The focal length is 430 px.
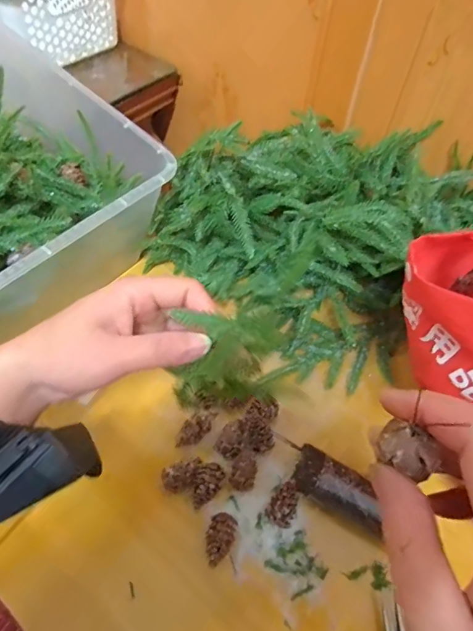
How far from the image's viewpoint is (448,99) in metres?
0.487

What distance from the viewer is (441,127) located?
504mm

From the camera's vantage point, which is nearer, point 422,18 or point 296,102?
point 422,18

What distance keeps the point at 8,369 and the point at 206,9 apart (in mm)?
644

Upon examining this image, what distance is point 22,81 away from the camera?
48.9 cm

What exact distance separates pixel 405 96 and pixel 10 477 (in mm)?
548

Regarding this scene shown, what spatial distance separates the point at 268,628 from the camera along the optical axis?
0.313 m

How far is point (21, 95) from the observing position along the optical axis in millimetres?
496

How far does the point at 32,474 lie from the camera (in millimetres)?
254

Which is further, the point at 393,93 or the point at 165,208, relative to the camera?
the point at 393,93

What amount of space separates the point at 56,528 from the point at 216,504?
12.9 centimetres

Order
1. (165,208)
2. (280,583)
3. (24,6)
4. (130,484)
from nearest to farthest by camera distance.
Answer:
(280,583), (130,484), (165,208), (24,6)

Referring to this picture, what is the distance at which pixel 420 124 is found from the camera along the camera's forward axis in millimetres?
515

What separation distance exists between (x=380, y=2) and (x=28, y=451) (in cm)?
55.3

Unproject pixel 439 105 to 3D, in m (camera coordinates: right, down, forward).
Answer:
(0.232, -0.239, 0.494)

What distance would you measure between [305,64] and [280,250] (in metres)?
0.293

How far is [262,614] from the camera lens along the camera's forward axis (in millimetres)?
318

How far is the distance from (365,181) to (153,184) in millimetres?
284

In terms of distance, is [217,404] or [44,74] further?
[44,74]

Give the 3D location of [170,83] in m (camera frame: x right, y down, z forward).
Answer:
(-0.112, -0.392, 0.733)

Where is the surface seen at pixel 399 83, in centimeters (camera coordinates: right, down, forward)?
(19.2, -27.2, 50.8)

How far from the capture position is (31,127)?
489 mm

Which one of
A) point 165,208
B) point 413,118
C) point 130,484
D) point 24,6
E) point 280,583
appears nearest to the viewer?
point 280,583
